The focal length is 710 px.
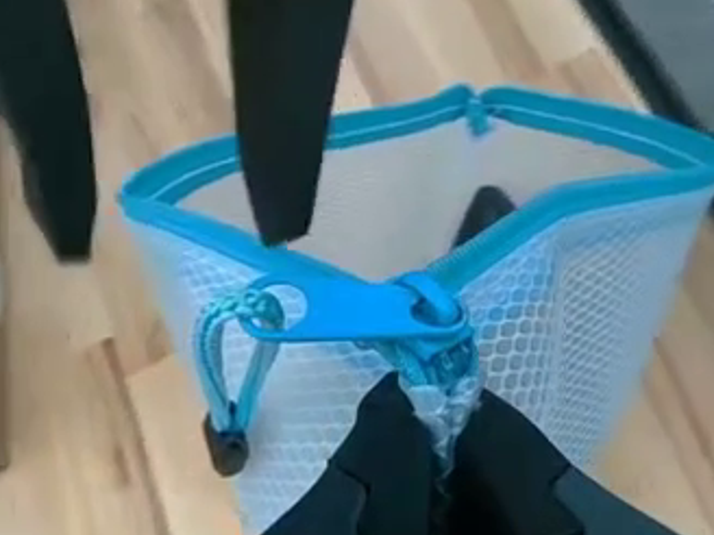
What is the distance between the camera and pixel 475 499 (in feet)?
0.238

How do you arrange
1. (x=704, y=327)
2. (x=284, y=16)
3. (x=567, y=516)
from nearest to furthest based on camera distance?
(x=567, y=516) < (x=284, y=16) < (x=704, y=327)

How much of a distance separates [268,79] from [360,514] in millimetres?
56

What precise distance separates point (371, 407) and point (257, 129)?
4.0cm

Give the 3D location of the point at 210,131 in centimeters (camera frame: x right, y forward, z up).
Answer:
(-10.2, 49.3, 9.4)

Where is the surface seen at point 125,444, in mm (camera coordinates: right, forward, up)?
(-147, 446, -113)

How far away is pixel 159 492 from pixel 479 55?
0.338 metres

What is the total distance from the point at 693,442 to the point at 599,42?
238 millimetres

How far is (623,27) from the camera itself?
428 millimetres

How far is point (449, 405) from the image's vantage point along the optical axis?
88mm

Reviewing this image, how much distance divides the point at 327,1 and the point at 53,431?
0.447m

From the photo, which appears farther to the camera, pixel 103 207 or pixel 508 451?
pixel 103 207

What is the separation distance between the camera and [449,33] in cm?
45.9

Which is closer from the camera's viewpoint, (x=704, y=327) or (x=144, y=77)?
(x=704, y=327)

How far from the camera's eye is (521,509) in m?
0.063

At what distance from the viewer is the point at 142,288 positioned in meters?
0.473

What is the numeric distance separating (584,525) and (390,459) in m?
0.021

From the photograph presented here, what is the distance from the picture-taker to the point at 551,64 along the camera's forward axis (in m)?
0.432

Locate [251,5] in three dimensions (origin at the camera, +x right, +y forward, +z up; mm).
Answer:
(-15, 98, 36)

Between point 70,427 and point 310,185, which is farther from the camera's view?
point 70,427

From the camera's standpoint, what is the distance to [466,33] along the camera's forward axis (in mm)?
455

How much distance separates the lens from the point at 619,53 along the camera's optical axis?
0.423m

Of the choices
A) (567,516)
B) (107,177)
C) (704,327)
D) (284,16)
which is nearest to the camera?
(567,516)
